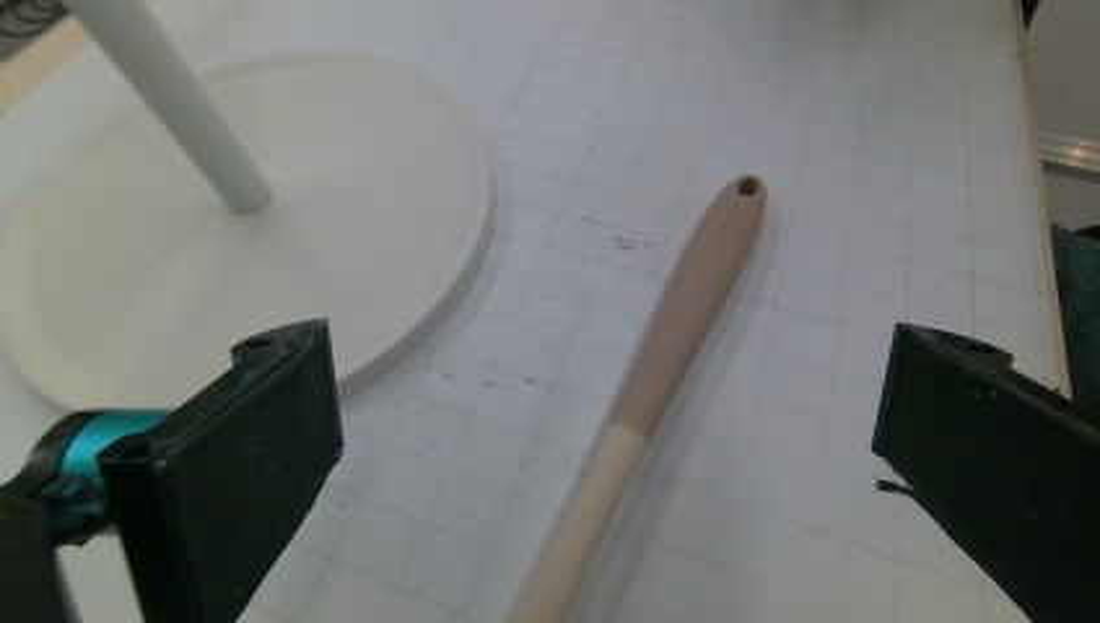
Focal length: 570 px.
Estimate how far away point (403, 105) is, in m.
0.274
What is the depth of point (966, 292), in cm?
22.1
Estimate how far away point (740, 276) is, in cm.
22.8
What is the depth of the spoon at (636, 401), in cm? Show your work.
True size ~ 1.6 cm
Endpoints: (618, 392), (662, 414)
Size in pixels = sqrt((662 - 618)**2 + (414 - 392)**2) = 49 px
Depth = focal length * true size / size in pixels = 570 * 1.6 / 49 = 18.6 cm
